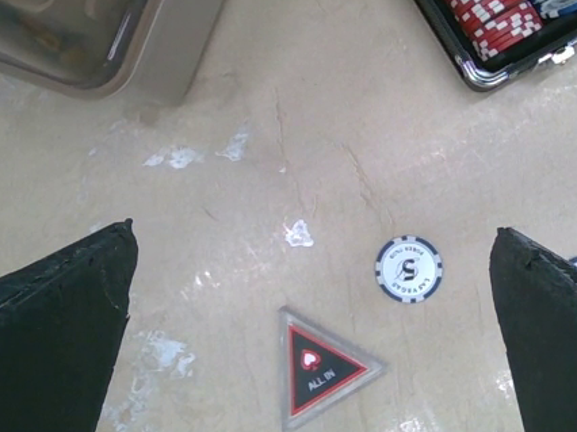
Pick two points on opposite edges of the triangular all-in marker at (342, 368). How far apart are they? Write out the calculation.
Physical size ≈ 6.1 cm
Opposite edges: (284, 369), (385, 368)
Apparent size = √((385 - 284)² + (369 - 368)²) = 101 px
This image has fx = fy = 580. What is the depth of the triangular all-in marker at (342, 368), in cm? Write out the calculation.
Distance from the camera = focal length · physical size / apparent size = 580 · 6.1 / 101 = 35.0 cm
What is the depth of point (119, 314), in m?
0.14
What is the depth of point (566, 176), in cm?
35.3
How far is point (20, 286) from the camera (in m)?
0.10
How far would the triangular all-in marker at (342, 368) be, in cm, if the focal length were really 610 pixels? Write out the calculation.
Distance from the camera = focal length · physical size / apparent size = 610 · 6.1 / 101 = 36.8 cm
